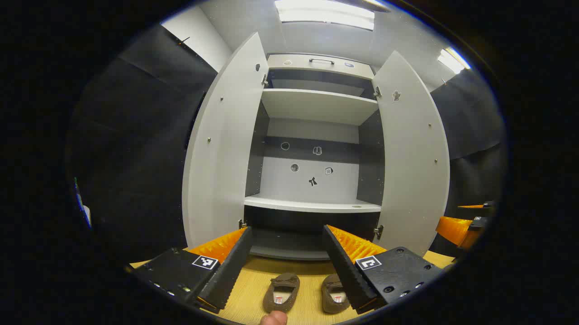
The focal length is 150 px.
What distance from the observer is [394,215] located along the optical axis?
0.323 m

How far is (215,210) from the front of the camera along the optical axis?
0.264 m

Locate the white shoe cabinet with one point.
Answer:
(312,205)

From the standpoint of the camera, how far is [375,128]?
1.764ft

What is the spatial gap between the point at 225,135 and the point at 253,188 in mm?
365

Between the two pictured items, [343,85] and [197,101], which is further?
[197,101]

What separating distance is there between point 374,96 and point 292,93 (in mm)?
375

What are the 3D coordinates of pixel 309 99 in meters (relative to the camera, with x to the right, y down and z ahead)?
(0.089, -0.321, 0.560)

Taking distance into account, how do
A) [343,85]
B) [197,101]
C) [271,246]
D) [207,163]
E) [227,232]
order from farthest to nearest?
[197,101], [343,85], [271,246], [227,232], [207,163]

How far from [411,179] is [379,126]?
324 millimetres

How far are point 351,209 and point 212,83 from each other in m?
0.530

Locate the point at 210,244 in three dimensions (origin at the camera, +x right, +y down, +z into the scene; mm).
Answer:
(-68, 79, 95)

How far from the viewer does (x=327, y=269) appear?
0.401 metres

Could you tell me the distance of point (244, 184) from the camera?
0.448 meters

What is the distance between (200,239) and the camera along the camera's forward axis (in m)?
0.195

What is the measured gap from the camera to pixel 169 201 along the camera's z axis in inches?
25.49

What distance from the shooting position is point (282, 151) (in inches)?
29.50

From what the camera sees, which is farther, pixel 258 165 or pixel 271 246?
pixel 258 165
